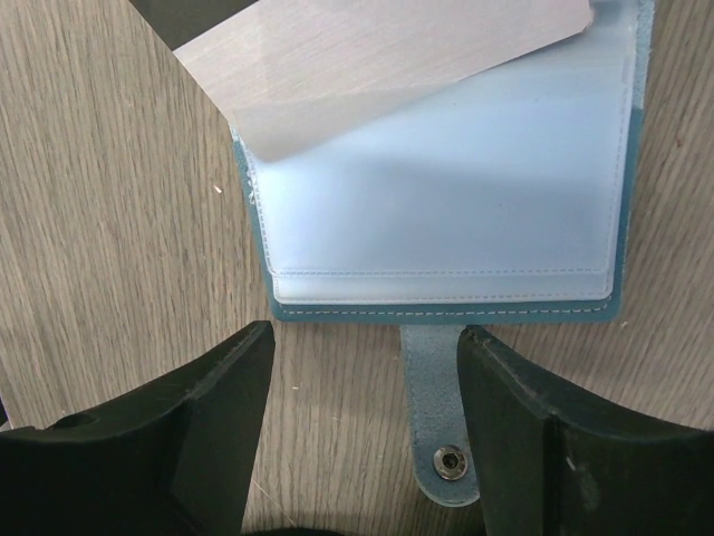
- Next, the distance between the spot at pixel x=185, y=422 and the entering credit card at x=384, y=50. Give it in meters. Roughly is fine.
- 0.09 meters
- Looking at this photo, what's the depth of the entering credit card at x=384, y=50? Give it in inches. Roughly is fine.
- 4 inches
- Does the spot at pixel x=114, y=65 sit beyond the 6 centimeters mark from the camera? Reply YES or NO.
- YES
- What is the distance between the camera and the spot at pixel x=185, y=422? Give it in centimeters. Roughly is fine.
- 8 centimeters
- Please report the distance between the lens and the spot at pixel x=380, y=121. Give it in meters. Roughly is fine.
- 0.12 meters
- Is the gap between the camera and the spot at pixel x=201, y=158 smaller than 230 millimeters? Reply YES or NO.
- YES
